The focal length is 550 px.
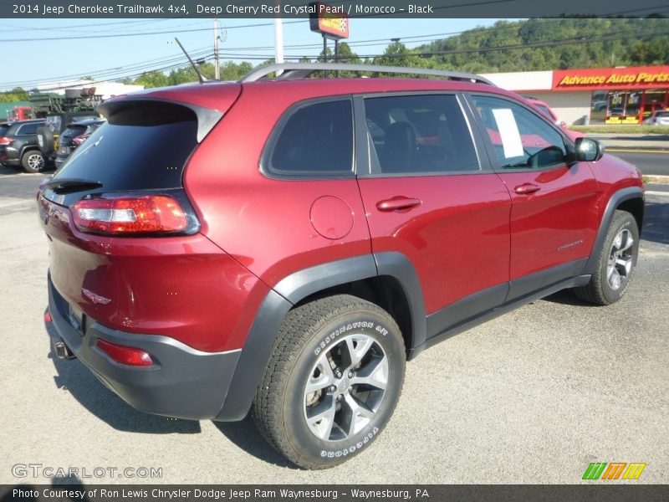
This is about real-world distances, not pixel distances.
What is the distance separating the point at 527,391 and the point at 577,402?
277 mm

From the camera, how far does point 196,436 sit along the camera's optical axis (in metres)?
2.96

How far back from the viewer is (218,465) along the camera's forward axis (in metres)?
2.70

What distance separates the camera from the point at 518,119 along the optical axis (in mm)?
3709

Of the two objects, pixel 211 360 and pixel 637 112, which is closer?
pixel 211 360

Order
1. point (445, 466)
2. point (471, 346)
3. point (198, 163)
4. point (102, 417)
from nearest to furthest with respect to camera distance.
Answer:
point (198, 163), point (445, 466), point (102, 417), point (471, 346)

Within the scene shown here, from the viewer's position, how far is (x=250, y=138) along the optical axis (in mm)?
2373

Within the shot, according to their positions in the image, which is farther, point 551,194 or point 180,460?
point 551,194

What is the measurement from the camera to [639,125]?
3922cm

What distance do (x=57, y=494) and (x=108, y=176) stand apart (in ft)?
4.83

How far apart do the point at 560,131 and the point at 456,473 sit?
2.53 meters

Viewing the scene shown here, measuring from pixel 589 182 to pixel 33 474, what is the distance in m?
3.87

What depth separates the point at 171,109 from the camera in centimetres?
243

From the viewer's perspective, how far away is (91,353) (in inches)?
93.2

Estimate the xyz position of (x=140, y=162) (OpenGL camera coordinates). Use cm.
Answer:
(-82, 37, -230)

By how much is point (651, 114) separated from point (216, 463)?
49557mm

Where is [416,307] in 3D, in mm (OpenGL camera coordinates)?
(428, -296, -2881)

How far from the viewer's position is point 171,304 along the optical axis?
2148mm

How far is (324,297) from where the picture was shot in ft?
8.57

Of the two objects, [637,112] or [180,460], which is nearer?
[180,460]

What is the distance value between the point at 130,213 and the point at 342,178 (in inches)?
38.3

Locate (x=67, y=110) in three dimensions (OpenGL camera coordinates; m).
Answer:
(-13.11, 6.87, -26.95)

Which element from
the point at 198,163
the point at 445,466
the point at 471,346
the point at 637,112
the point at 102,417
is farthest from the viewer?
the point at 637,112
